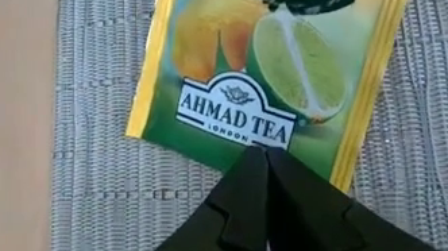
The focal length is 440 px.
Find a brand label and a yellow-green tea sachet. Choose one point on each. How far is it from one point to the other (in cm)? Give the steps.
Brand label: at (223, 107), depth ~ 11.1 cm
Yellow-green tea sachet: at (277, 19), depth ~ 10.7 cm
Difference in the image plane ~ 2.5 cm
Depth difference = 11.1 - 10.7 = 0.4 cm
Straight-line distance = sqrt(difference in the image plane**2 + depth difference**2) = sqrt(2.5**2 + 0.4**2) = 2.5 cm
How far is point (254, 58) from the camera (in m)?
0.109
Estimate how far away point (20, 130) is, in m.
0.149
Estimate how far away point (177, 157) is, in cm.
12.4
